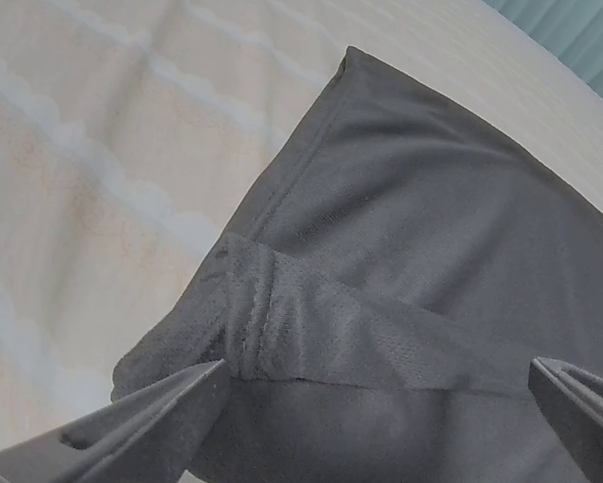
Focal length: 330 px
The surface at (551, 82) vs the surface at (464, 459): is the first one nearer the camera?
(A) No (B) Yes
(A) No
Looking at this photo, what's the depth of the surface at (279, 63)?
(A) 11.3 centimeters (B) 5.7 centimeters (C) 22.4 centimeters (D) 44.3 centimeters
(C) 22.4 centimeters
So how far away from us is the surface at (358, 153) in this picture?
(A) 19.4 centimeters (B) 40.4 centimeters
(A) 19.4 centimeters
